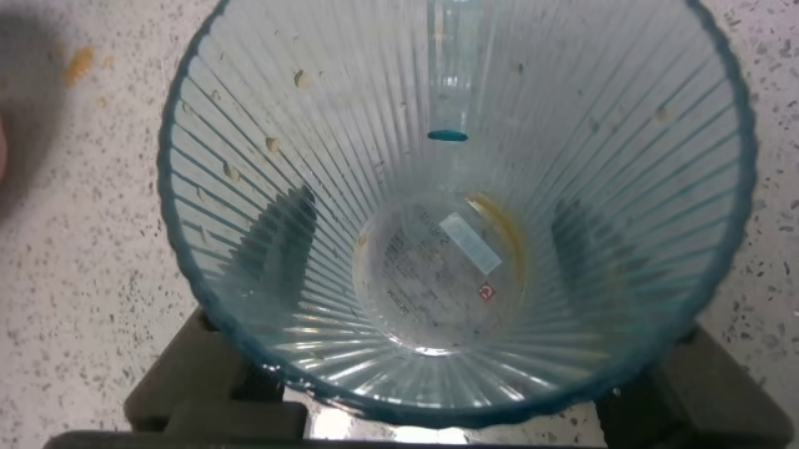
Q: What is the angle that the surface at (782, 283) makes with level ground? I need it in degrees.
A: 0°
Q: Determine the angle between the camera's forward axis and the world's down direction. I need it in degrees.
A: 17°
